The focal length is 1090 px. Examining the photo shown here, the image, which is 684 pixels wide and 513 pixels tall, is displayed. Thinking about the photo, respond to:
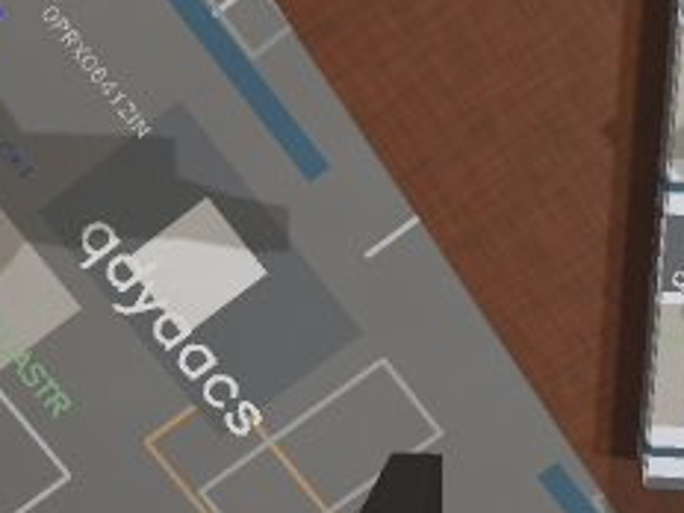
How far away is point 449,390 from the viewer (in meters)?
0.28

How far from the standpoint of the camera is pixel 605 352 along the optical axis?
26.8 cm

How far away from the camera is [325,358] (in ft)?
0.92

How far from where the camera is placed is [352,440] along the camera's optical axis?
0.935 feet

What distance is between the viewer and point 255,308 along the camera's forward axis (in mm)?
282

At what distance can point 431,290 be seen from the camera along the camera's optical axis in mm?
273

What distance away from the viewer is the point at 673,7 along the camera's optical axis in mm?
243

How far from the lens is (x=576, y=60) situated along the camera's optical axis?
25.4 centimetres

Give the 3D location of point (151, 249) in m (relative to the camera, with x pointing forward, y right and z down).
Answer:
(0.283, -0.047, -0.002)

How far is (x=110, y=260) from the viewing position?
0.938ft
